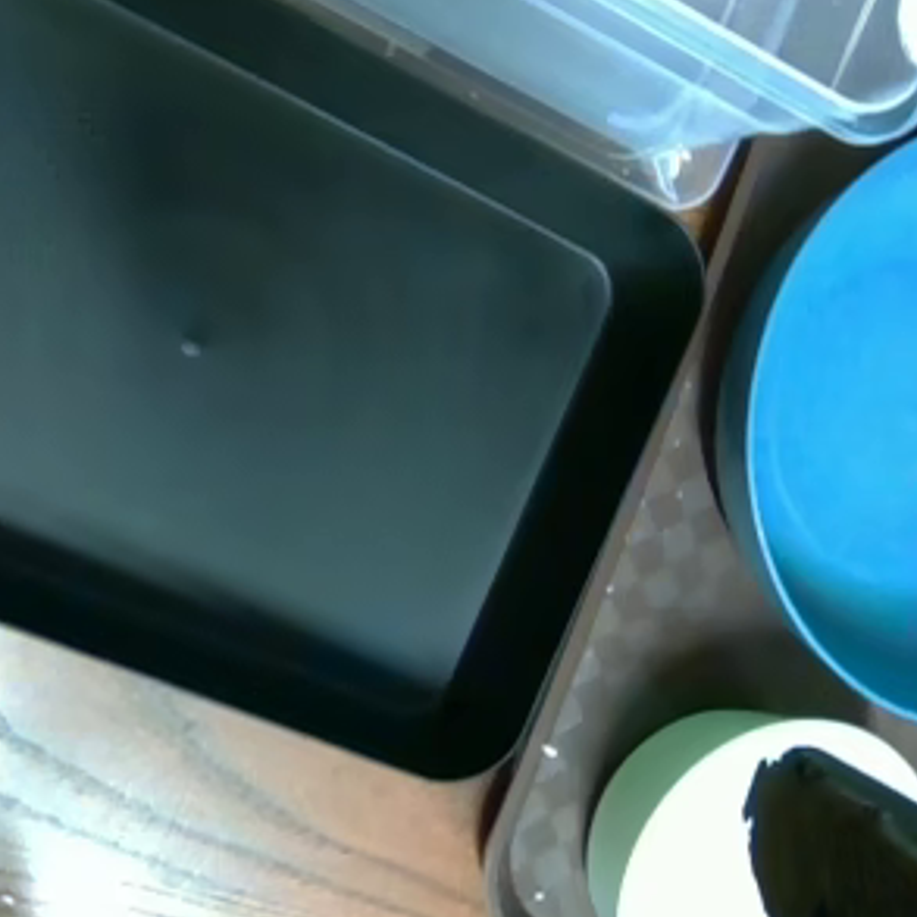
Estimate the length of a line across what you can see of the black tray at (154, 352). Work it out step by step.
Real span ≈ 20.3 cm
Opposite edges: (27, 628), (289, 12)
Apparent span = √((289 - 27)² + (628 - 12)²) = 669 px
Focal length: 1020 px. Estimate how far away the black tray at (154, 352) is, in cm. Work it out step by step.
Depth = focal length × real span / apparent span = 1020 × 20.3 / 669 = 31.0 cm
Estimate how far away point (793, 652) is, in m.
0.37
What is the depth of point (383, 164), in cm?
32.8
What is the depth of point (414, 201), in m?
0.33
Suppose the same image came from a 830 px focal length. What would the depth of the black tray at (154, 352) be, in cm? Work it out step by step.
Depth = focal length × real span / apparent span = 830 × 20.3 / 669 = 25.2 cm
